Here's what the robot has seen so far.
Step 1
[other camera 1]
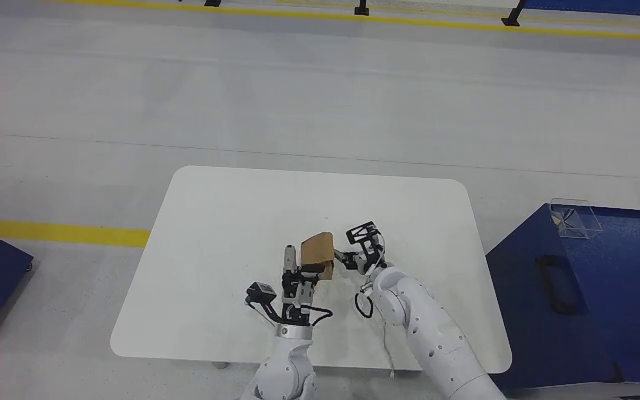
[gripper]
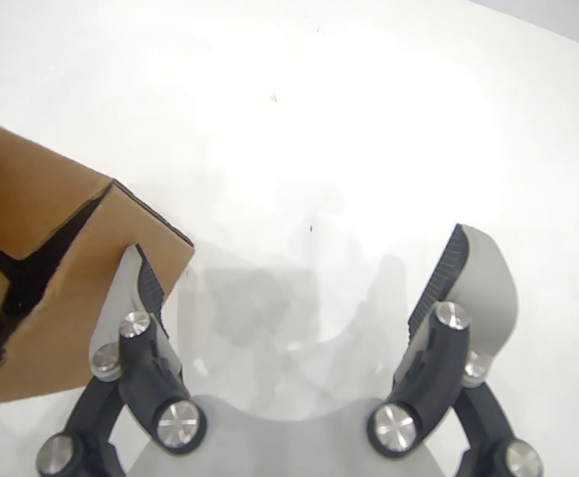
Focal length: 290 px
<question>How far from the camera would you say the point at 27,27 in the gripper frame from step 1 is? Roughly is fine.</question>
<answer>About 245 mm.</answer>
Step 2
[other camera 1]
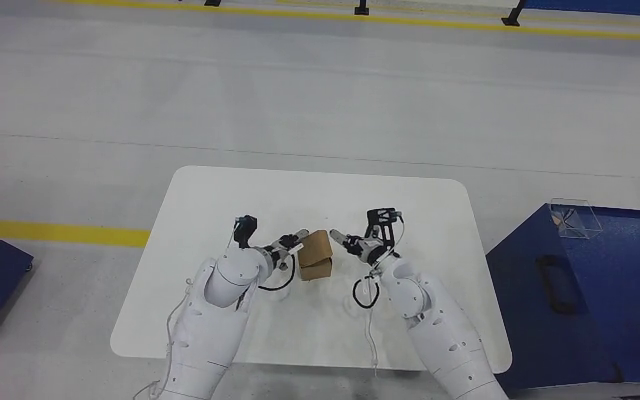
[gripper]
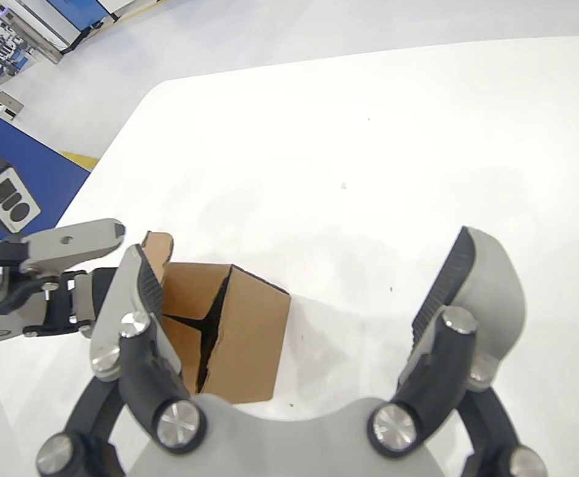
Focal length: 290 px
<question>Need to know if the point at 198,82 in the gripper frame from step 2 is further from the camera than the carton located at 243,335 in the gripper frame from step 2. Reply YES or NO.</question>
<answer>YES.</answer>
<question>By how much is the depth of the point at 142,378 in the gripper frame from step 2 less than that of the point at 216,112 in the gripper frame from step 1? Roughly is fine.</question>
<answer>140 mm.</answer>
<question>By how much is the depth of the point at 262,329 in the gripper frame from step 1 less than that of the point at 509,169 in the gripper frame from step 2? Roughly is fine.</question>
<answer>61 mm.</answer>
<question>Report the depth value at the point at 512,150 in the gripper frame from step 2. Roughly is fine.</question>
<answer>About 222 mm.</answer>
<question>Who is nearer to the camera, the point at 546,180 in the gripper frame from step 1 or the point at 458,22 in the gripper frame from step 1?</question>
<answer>The point at 546,180 in the gripper frame from step 1.</answer>
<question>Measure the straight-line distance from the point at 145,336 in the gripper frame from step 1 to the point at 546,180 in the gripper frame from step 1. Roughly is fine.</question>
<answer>About 239 mm.</answer>
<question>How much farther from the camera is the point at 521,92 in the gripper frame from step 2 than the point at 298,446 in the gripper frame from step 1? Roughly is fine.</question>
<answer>181 mm.</answer>
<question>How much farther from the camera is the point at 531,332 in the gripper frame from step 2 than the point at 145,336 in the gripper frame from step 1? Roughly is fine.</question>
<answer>97 mm.</answer>
